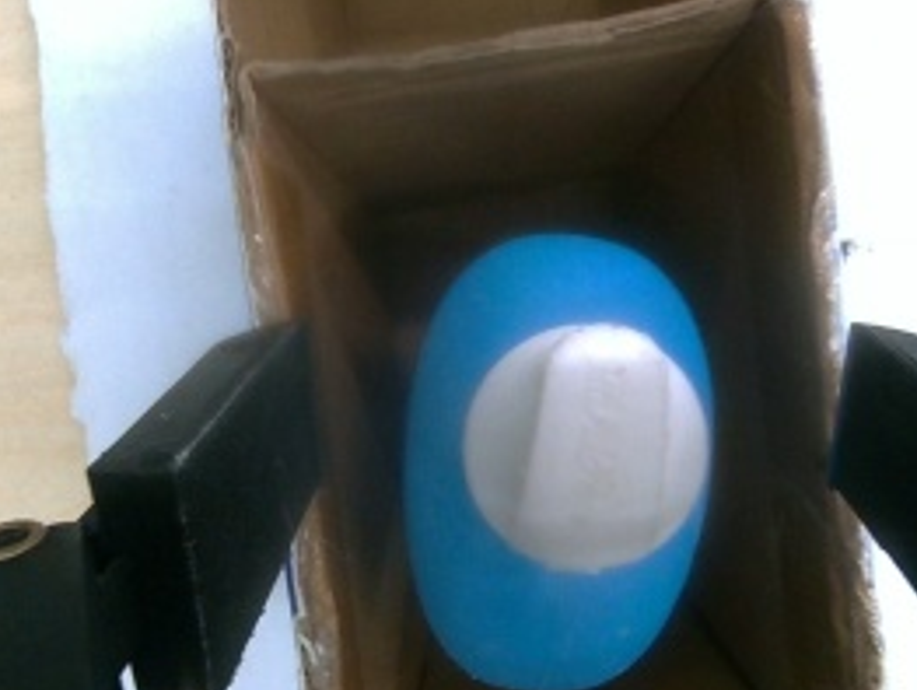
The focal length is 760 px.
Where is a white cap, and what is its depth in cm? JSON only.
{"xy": [586, 422], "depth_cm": 9.5}
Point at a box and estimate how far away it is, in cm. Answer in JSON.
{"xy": [509, 78], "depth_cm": 14.4}
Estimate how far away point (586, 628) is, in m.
0.121
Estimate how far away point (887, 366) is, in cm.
9.0
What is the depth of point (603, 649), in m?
0.126
